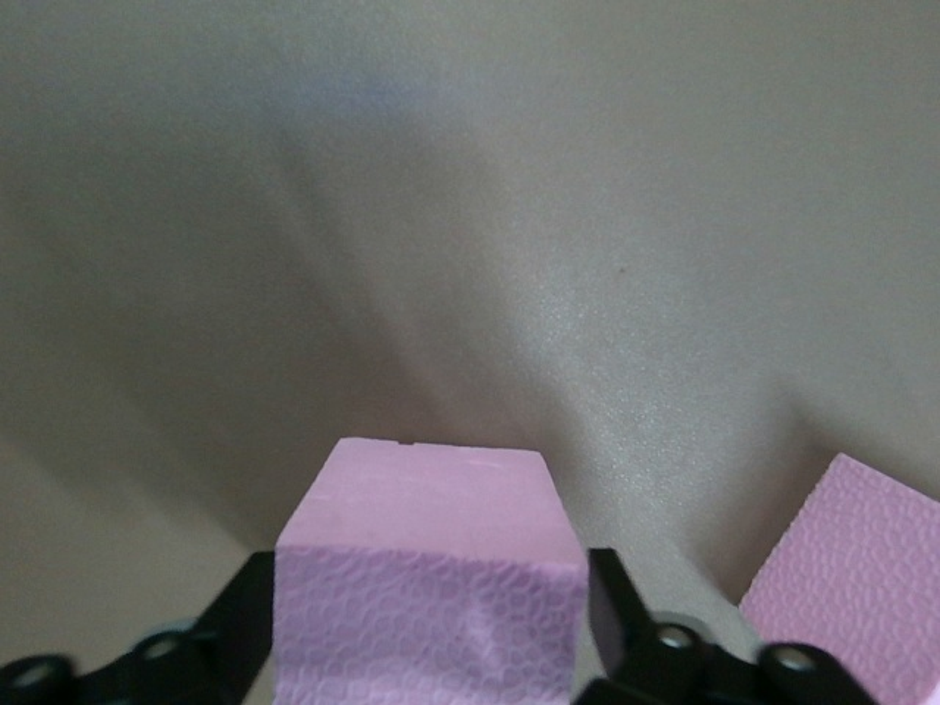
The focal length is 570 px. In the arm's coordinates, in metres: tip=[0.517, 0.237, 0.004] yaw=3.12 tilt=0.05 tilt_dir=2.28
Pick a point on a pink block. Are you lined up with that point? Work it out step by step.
Pink block: at (846, 586)
Spot straight below the gripper: (436, 547)
Error right in the image ≈ 0.109 m
Error up in the image ≈ -0.001 m
Image right, in the arm's axes = (cos(yaw), sin(yaw)) = (cos(3.12), sin(3.12)) = (-1.000, 0.022)
Image up, in the arm's axes = (-sin(yaw), cos(yaw)) = (-0.022, -1.000)
Move = error right × image right + error up × image up = 0.109 × (-1.000, 0.022) + (-0.001) × (-0.022, -1.000) = (-0.109, 0.003) m
New position = tip + move = (0.517, 0.237) + (-0.109, 0.003) = (0.408, 0.240) m
Length of the move = √((-0.109)² + 0.003²) = 0.109 m
Lined up (within 0.02 m)? 0.109 ≥ 0.02, so no
